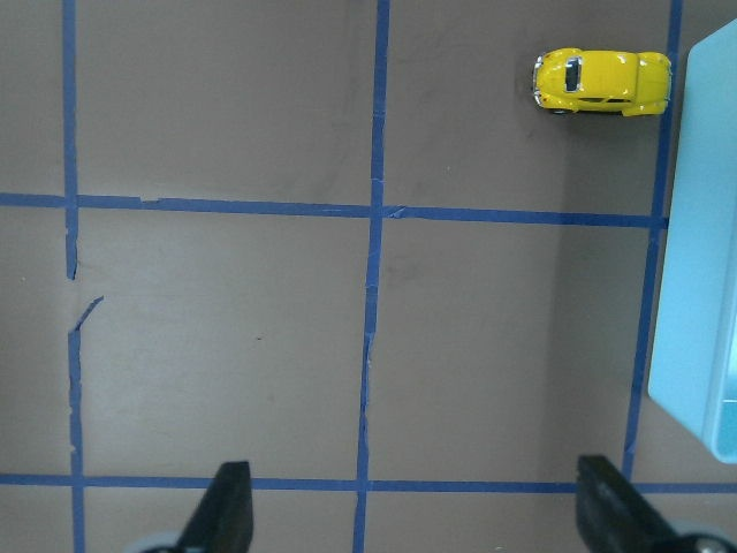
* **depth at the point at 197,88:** 42.3 centimetres.
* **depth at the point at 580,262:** 45.8 centimetres.
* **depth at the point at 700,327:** 40.1 centimetres.
